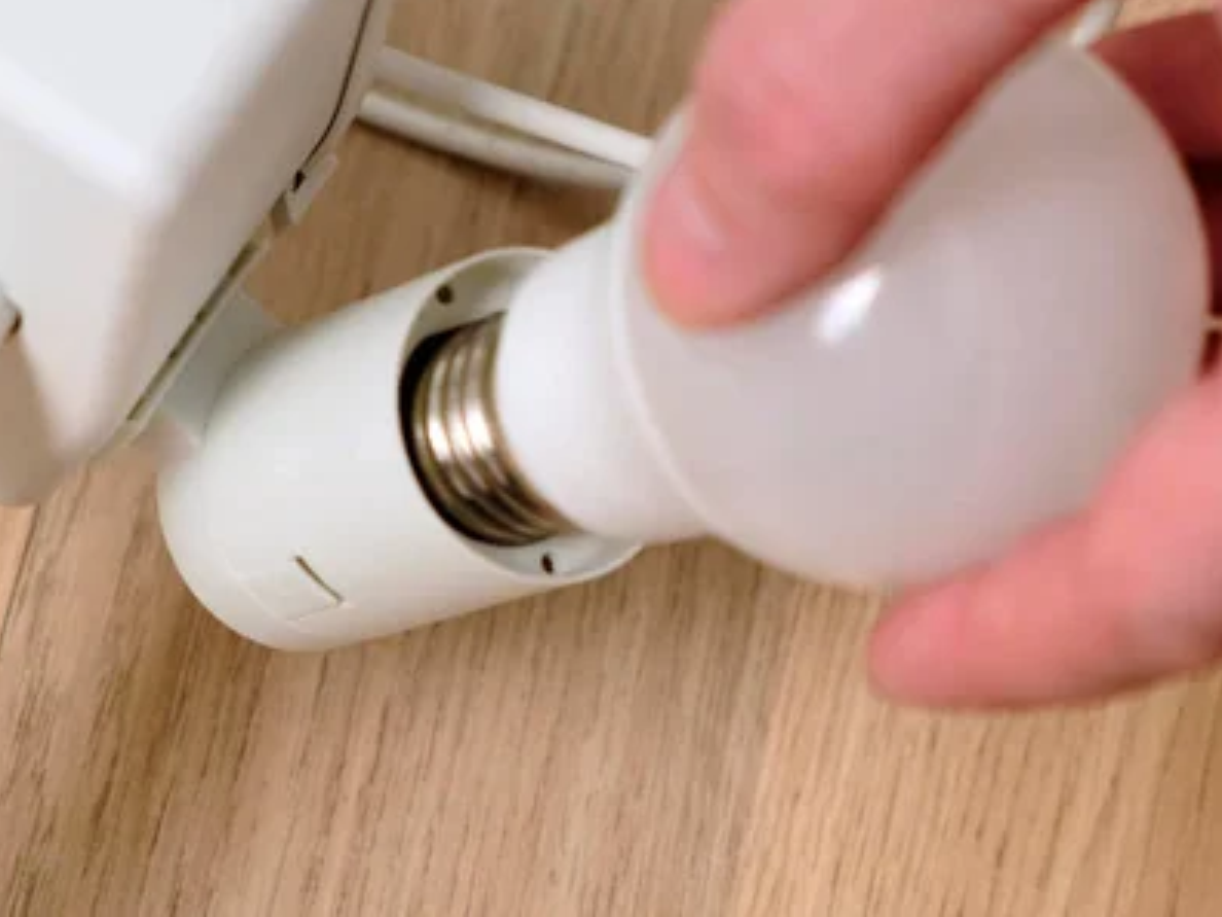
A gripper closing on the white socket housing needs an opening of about 4.5 centimeters.
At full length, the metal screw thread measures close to 2.6 centimeters.
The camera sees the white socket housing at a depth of 33.9 centimeters.
